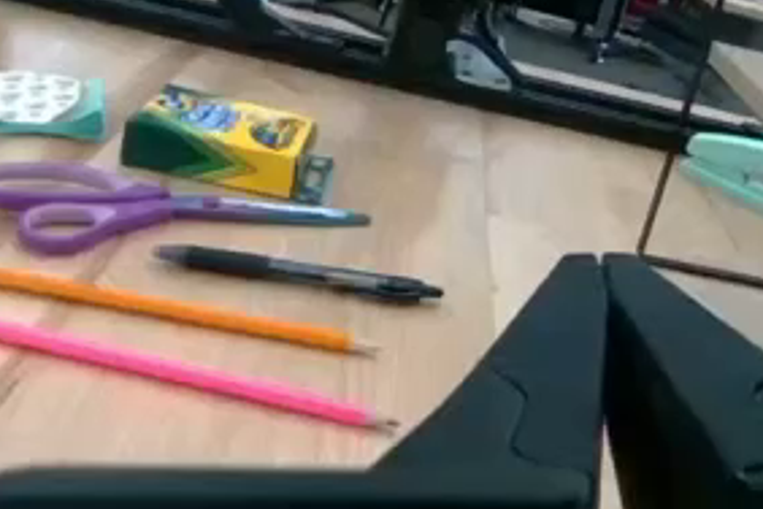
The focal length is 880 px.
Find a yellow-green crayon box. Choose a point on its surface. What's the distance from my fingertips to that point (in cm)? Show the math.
Where the fingertips would meet: at (595, 285), depth ≈ 10.9 cm
Yellow-green crayon box: at (201, 136), depth ≈ 49.3 cm
Ahead = object depth − fingertip depth = 49.3 − 10.9 = 38.4 cm
Right of the fingertips ≈ -18.5 cm
Down from the fingertips ≈ -1.8 cm
Total distance = √(ahead² + right² + down²) = √(38.4² + (-18.5)² + (-1.8)²) = 42.7 cm
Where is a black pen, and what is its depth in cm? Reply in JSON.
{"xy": [209, 258], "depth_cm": 41.8}
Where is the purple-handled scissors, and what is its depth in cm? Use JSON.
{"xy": [63, 196], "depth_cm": 42.7}
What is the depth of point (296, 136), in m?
0.525
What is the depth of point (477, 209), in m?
0.562
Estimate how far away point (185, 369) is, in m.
0.345
